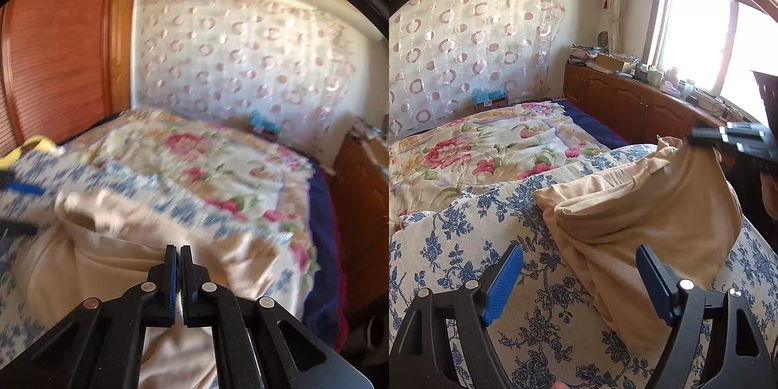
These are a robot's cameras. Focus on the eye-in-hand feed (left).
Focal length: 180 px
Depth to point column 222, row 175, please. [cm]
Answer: About 76.2 centimeters.
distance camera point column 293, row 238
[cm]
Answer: Point column 293, row 238 sits about 56.4 centimeters away.
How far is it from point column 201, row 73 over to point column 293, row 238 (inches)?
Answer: Close to 66.7 inches.
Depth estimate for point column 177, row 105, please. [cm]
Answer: 187.1 centimeters, roughly.
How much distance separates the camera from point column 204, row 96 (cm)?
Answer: About 171.4 centimeters.
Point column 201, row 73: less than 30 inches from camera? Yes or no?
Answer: No
